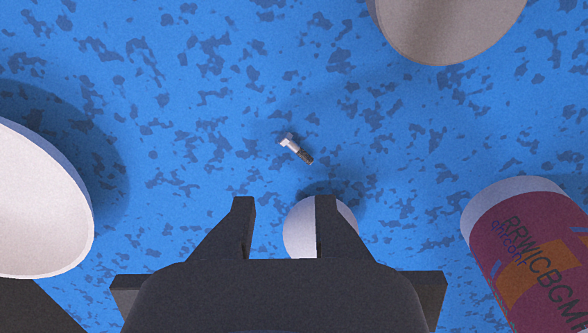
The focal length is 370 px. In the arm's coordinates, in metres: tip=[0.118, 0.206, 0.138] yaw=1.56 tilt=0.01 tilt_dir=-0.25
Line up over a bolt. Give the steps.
Bolt: at (295, 148)
Going straight down, the gripper lands at: (288, 147)
Gap right in the image ≈ 0.003 m
Gap up in the image ≈ 0.000 m
Image right, in the arm's axes = (cos(yaw), sin(yaw)) = (cos(1.56), sin(1.56)) = (0.011, 1.000)
Image up, in the arm's axes = (-sin(yaw), cos(yaw)) = (-1.000, 0.011)
Move = gap right × image right + gap up × image up = 0.003 × (0.011, 1.000) + 0.000 × (-1.000, 0.011) = (0.000, 0.003) m
Target = tip + move = (0.118, 0.206) + (0.000, 0.003) = (0.118, 0.209) m
Distance to move = √(0.000² + 0.003²) = 0.003 m
Lined up to begin with (within 0.02 m)? 0.003 < 0.02, so yes
